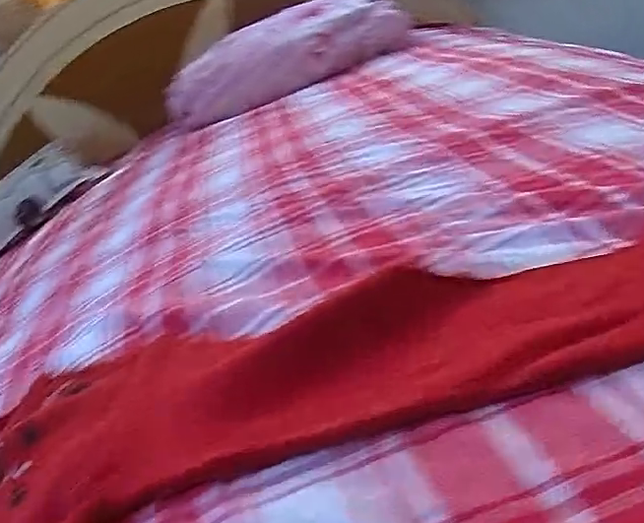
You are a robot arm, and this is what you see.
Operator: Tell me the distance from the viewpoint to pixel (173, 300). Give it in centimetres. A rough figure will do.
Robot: 50 centimeters.
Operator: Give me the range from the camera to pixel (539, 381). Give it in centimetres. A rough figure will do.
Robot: 23 centimeters.
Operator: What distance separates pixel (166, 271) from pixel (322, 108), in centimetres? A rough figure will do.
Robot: 49 centimeters.
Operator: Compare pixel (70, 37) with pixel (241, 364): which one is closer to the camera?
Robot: Pixel (241, 364).
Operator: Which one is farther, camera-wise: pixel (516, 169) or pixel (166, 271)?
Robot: Pixel (166, 271).
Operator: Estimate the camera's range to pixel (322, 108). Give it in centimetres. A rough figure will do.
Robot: 99 centimeters.
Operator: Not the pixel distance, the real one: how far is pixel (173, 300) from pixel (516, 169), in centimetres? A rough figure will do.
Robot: 30 centimeters.
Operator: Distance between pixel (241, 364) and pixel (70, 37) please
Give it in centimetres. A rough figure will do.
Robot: 169 centimeters.
